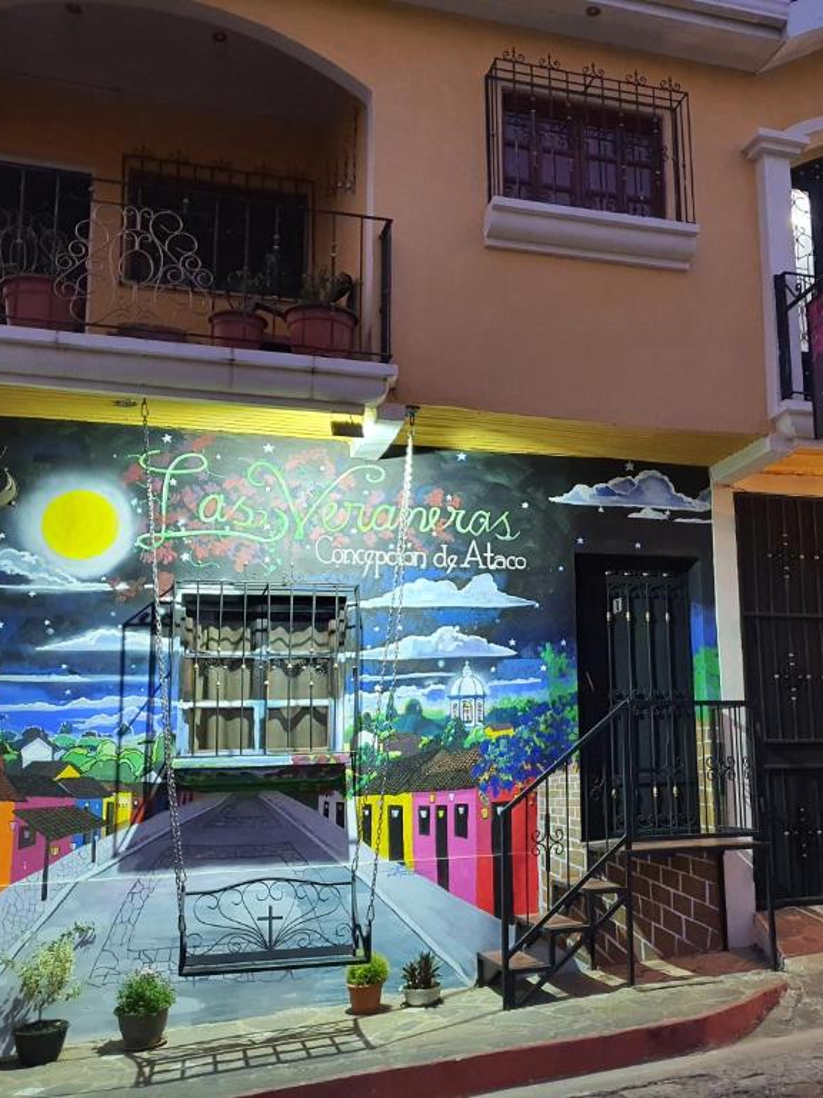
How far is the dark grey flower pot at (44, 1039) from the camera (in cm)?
703.1
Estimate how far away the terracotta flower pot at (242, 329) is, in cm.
804.7
